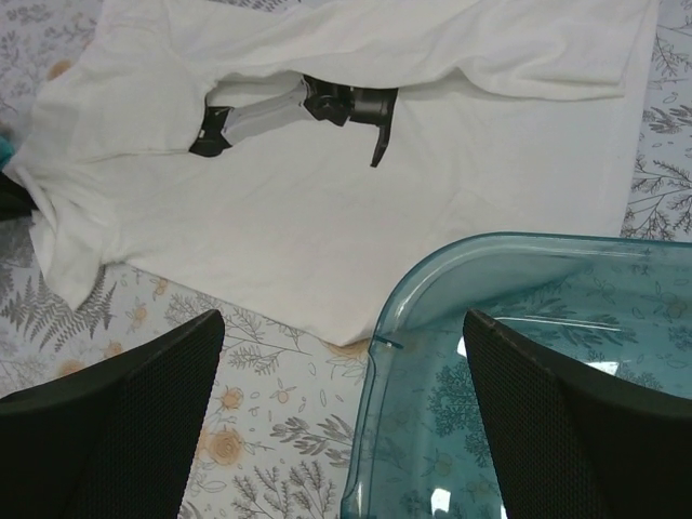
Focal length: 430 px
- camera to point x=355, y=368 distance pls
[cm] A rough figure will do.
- 34 centimetres
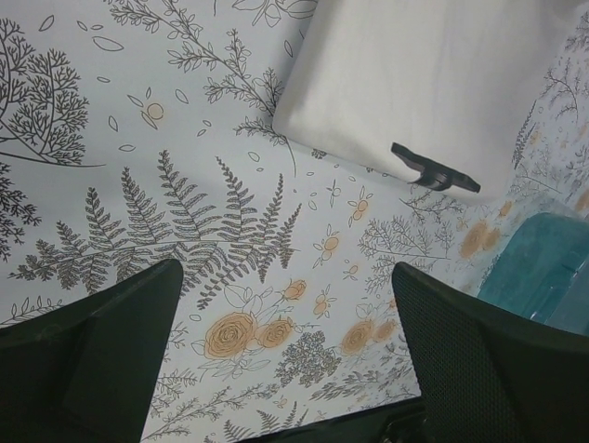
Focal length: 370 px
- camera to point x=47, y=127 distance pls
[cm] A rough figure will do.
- 15 centimetres
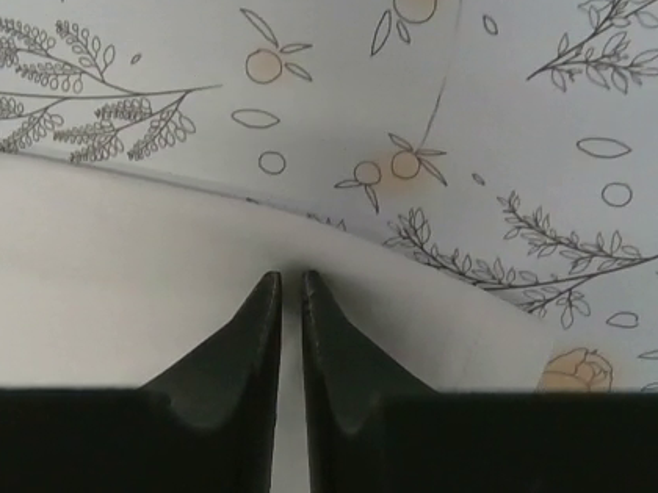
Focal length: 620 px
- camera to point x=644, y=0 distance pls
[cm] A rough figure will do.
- 13 centimetres
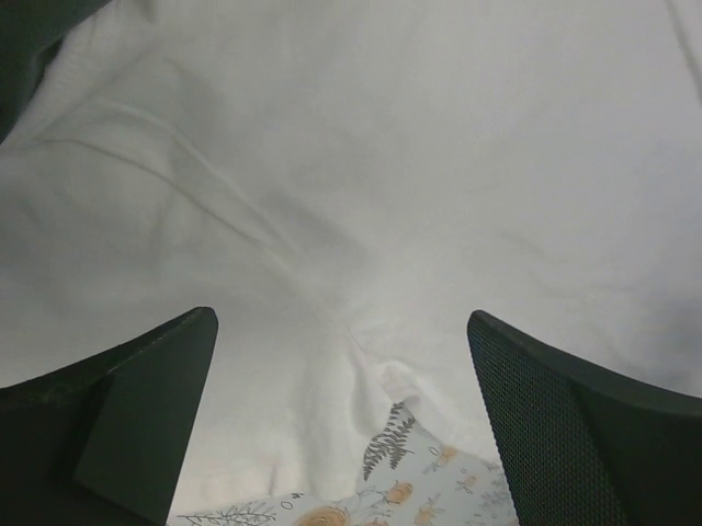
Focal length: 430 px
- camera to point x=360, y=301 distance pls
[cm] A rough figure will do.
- 21 centimetres
